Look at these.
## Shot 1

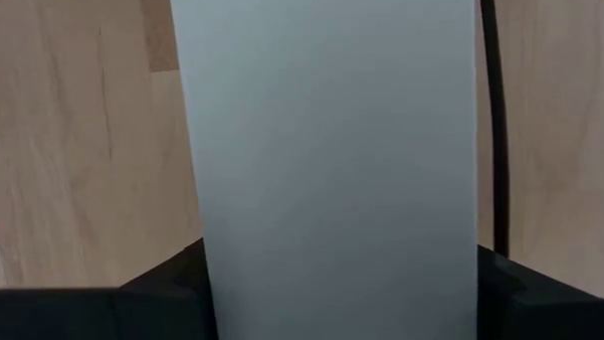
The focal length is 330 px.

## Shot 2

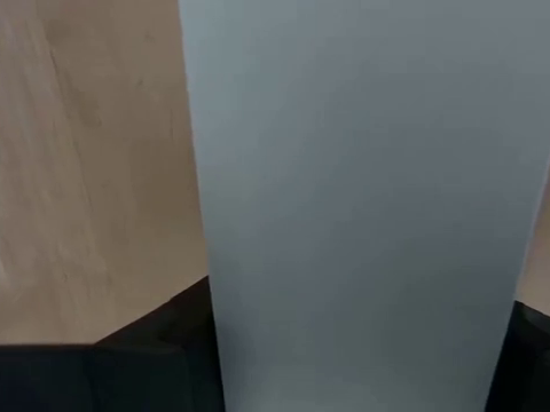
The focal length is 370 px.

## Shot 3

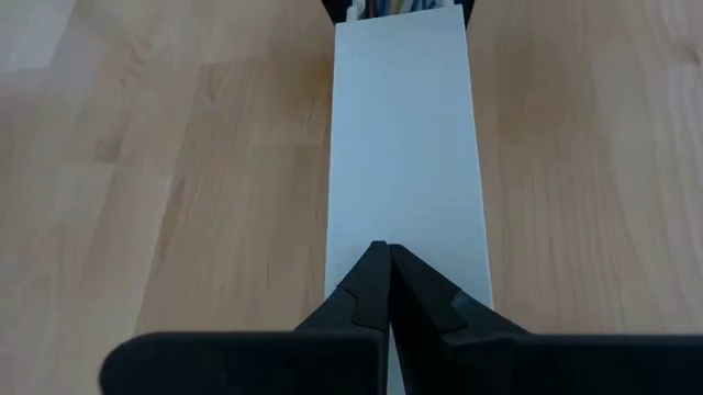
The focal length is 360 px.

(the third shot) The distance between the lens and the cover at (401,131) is 12.7 centimeters.
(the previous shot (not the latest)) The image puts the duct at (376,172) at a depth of 5.7 centimeters.
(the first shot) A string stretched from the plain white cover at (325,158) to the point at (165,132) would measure 9.4 centimeters.
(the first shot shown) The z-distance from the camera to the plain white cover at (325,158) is 6.4 centimeters.
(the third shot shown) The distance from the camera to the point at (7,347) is 20.0 centimeters.
